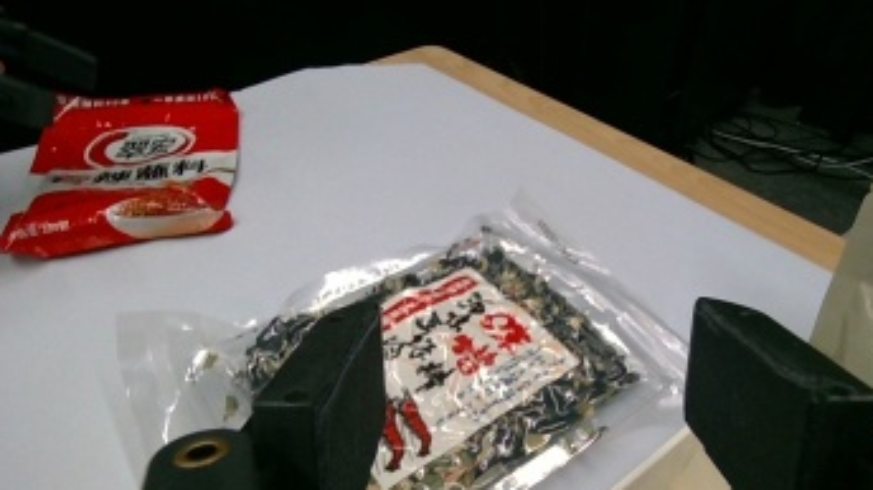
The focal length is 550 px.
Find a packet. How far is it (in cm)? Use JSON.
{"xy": [133, 168], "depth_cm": 44.4}
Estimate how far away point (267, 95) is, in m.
0.556
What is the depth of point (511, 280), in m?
0.341
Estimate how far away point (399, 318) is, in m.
0.312
